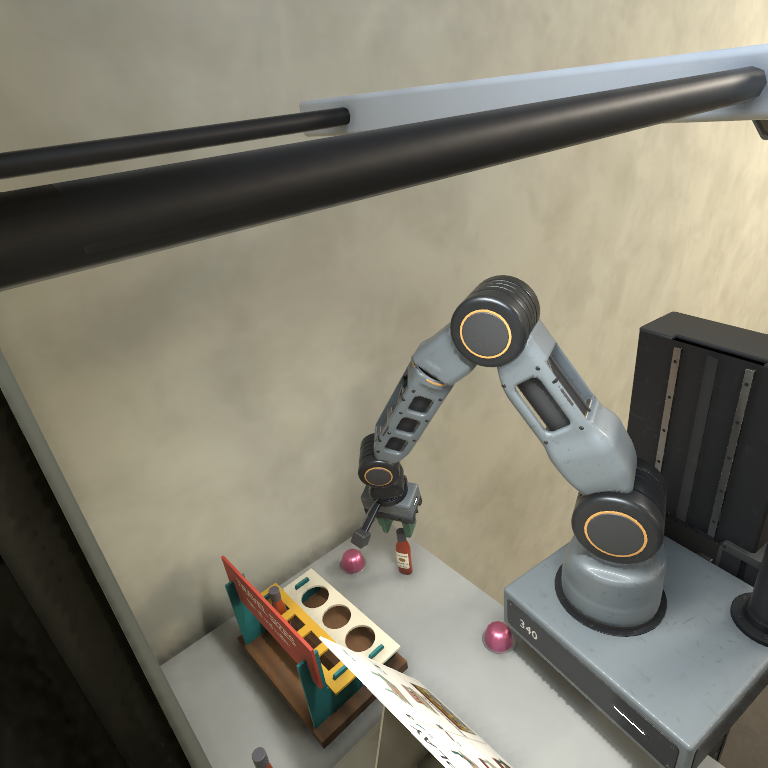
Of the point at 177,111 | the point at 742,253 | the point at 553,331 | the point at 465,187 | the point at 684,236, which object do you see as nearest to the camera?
the point at 177,111

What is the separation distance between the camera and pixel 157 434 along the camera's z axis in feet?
2.829

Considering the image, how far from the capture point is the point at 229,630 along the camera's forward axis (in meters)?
1.024

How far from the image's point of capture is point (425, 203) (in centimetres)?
108.5

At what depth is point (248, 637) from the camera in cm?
96.9

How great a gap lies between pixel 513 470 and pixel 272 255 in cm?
104.5

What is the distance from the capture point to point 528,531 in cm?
182.1

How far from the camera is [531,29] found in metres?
1.132

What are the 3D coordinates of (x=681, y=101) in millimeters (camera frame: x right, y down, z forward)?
(106, -100, 193)

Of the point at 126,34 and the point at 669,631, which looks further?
the point at 669,631

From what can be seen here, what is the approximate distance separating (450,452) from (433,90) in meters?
1.098

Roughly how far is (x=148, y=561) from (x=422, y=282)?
0.740m

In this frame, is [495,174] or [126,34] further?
[495,174]

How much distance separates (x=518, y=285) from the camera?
688 millimetres

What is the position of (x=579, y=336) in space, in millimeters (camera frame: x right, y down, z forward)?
(595, -145, 1651)

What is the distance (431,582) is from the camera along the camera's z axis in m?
1.073

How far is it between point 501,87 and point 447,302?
0.885 m

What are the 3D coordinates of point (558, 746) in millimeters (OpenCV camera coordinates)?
(253, 526, 788)

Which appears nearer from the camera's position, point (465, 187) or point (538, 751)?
point (538, 751)

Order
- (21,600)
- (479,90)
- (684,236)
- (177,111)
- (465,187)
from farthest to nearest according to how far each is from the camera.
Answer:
(684,236) → (465,187) → (21,600) → (177,111) → (479,90)

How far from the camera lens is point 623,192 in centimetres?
156.6

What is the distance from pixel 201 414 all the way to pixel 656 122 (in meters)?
0.827

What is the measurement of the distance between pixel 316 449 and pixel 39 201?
1.026 metres
